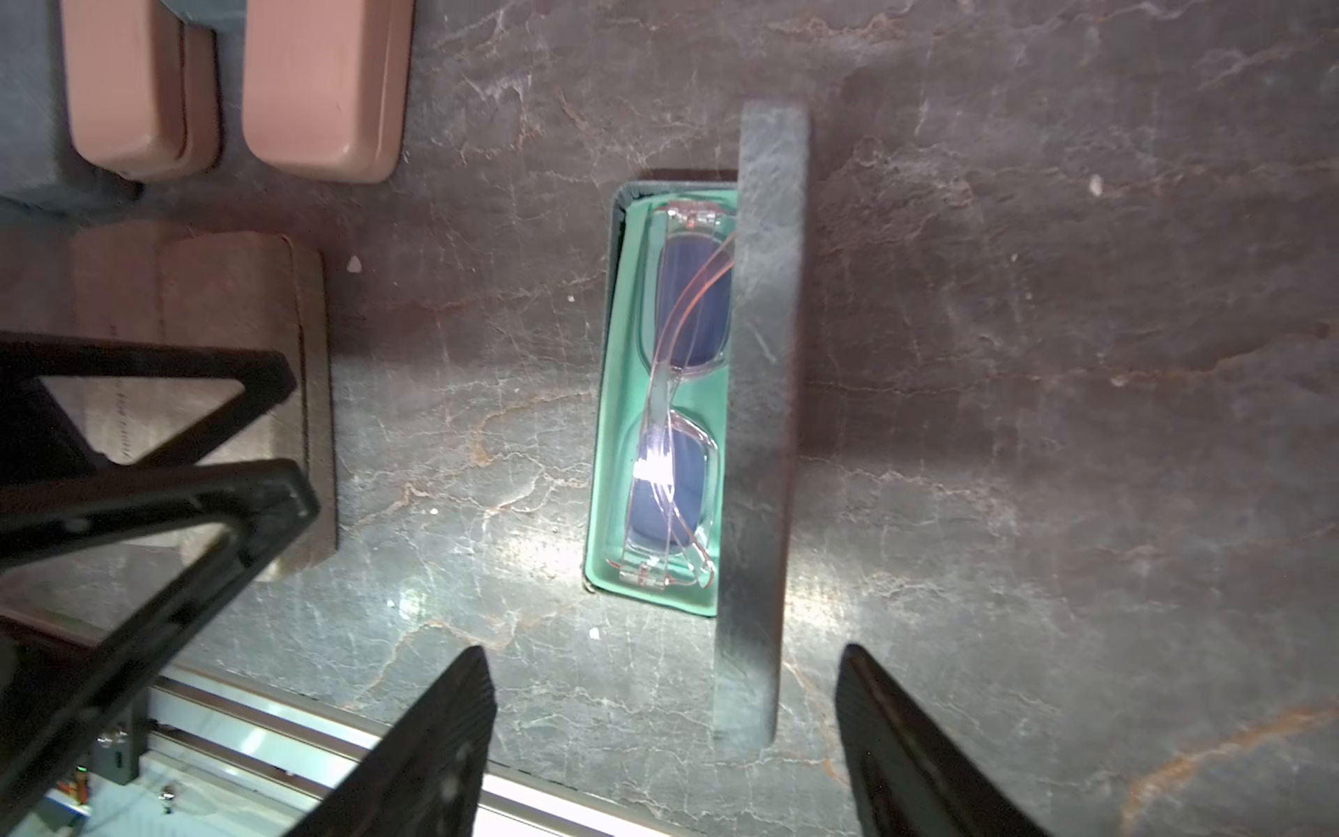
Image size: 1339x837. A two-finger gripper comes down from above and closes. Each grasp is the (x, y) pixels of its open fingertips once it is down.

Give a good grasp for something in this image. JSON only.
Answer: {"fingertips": [[704, 423], [833, 432]]}

